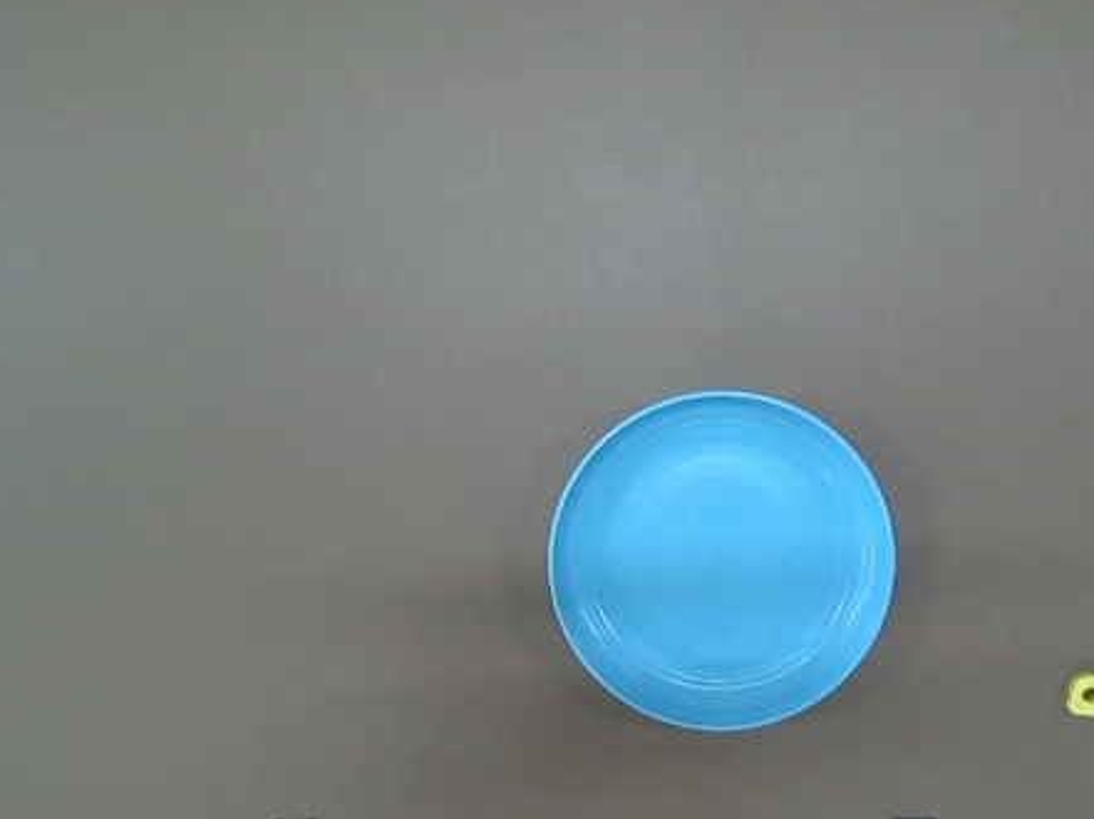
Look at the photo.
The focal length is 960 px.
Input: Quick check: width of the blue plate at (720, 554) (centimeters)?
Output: 19.7 cm.
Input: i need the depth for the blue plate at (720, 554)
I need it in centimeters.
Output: 56.7 cm.
